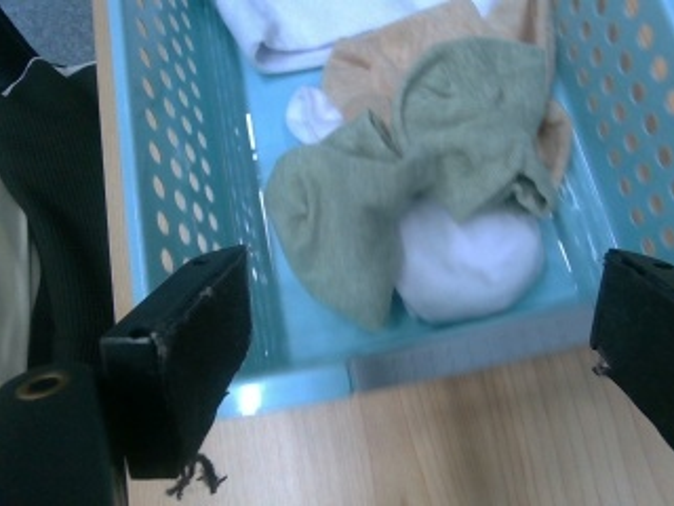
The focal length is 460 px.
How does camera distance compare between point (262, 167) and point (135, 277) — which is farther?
point (262, 167)

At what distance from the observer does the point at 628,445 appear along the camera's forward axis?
0.646 feet

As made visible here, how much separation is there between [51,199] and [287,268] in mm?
154

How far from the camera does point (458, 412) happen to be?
0.691ft

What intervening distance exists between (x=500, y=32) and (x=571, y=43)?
1.45 inches

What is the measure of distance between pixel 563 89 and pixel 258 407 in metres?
0.218

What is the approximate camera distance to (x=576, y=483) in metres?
0.196

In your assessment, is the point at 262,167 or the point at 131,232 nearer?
the point at 131,232

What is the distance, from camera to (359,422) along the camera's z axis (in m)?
0.216

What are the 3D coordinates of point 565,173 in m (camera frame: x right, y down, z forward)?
(0.118, -0.041, 0.226)

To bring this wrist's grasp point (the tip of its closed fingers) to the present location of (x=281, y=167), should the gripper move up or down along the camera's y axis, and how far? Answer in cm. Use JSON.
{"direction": "up", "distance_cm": 4.4}

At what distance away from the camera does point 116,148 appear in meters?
0.266

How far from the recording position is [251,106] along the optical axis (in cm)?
26.3

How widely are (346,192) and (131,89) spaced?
0.091 metres

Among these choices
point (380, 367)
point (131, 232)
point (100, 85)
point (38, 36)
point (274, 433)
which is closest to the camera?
point (380, 367)

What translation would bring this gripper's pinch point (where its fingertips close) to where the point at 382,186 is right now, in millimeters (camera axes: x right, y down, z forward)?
(0, -33, 74)

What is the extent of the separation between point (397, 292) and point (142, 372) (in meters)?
0.166

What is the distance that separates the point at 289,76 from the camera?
263 mm

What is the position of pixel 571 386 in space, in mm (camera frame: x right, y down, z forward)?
(110, 63, 206)

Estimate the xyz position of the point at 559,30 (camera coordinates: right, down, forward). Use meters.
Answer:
(0.116, -0.116, 0.229)

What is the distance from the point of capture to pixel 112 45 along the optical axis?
18.5cm

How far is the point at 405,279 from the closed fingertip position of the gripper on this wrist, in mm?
91

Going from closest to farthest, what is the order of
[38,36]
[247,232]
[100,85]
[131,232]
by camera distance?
[131,232] < [247,232] < [100,85] < [38,36]

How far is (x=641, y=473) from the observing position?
0.194 metres

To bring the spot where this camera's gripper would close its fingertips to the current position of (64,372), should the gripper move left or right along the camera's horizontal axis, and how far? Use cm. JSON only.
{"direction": "left", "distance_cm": 5.6}

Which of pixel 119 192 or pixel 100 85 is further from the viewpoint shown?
pixel 100 85

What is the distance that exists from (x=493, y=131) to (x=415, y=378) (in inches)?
4.48
